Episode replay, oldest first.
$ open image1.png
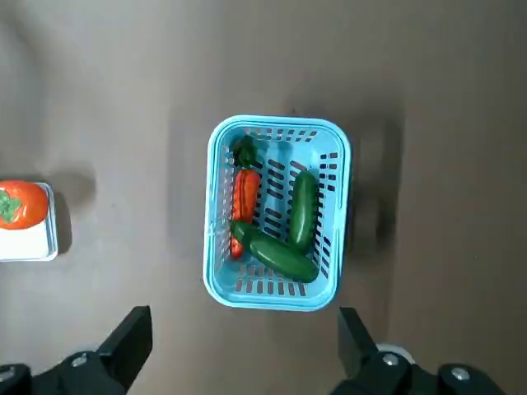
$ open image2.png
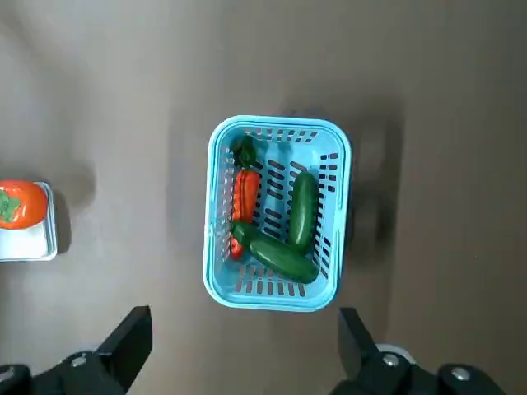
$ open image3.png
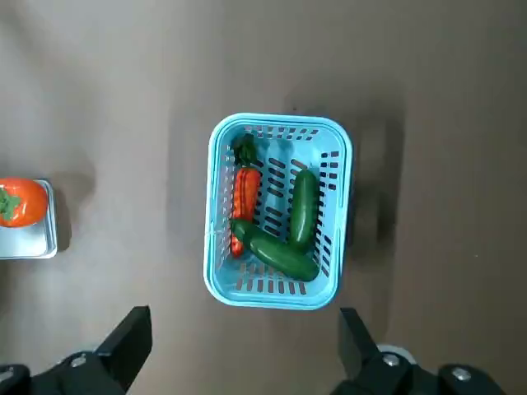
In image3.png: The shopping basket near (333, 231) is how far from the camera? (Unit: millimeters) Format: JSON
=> {"answer_mm": 477}
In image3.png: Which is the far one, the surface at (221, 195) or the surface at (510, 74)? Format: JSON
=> {"answer": "surface at (510, 74)"}
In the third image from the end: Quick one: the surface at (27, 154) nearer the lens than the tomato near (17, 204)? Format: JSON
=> {"answer": false}
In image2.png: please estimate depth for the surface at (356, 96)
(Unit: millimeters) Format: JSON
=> {"answer_mm": 581}
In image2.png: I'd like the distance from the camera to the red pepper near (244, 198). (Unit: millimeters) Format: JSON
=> {"answer_mm": 559}
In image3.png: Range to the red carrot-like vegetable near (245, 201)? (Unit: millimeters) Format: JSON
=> {"answer_mm": 561}
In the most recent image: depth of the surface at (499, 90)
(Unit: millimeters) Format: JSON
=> {"answer_mm": 575}
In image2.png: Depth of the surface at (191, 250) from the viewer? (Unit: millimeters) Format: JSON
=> {"answer_mm": 613}
